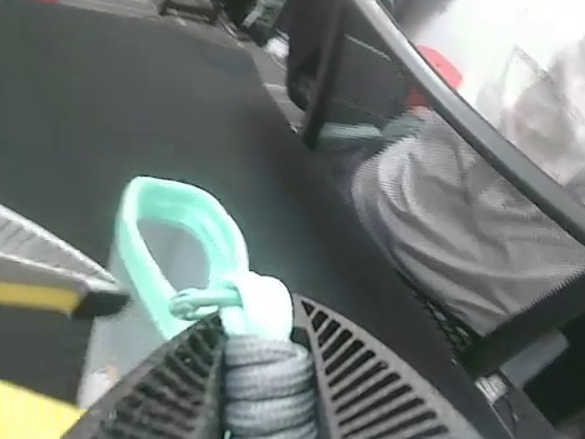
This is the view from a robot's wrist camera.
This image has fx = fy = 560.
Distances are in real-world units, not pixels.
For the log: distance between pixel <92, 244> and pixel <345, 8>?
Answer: 38.5 cm
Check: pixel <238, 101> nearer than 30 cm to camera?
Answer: nope
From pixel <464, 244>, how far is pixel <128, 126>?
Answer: 39.8 cm
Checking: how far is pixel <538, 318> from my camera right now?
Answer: 60.5 cm
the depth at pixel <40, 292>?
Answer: 18.6 cm
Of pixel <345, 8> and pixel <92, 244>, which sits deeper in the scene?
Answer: pixel <345, 8>
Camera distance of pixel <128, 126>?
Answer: 55.6 cm
